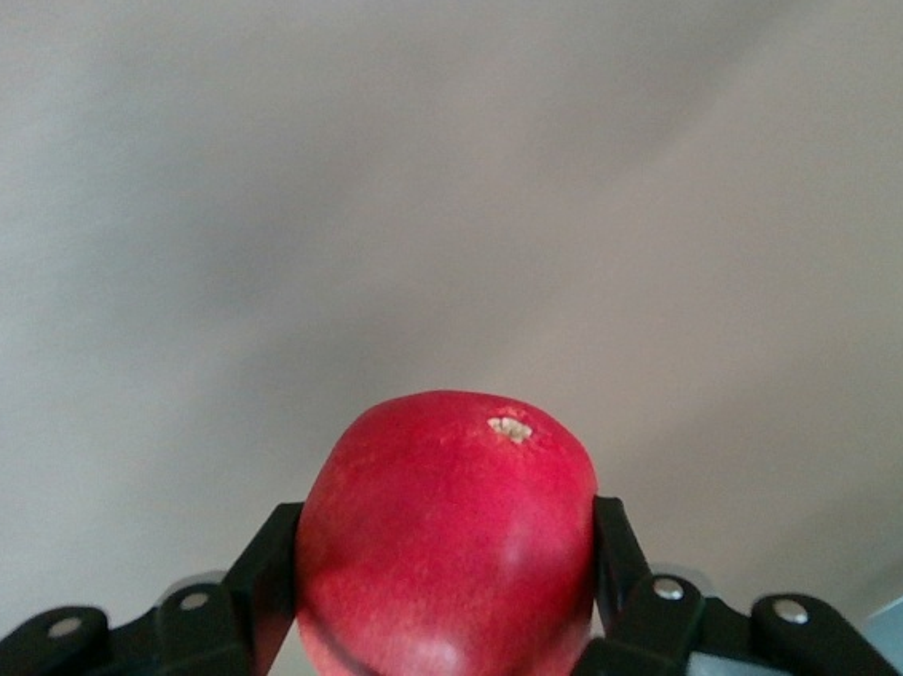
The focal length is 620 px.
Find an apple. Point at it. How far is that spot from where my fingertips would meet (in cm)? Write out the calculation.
Where the fingertips would meet: pixel (448, 520), depth ~ 16.4 cm
Apple: pixel (444, 563), depth ~ 10.9 cm
Ahead = object depth - fingertip depth = 10.9 - 16.4 = -5.5 cm
Right of the fingertips ~ 0.3 cm
Down from the fingertips ~ -1.2 cm
Distance = sqrt(ahead**2 + right**2 + down**2) = sqrt((-5.5)**2 + 0.3**2 + (-1.2)**2) = 5.6 cm
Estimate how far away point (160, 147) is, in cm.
25.9
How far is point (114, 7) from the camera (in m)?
0.228
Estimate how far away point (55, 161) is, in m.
0.254
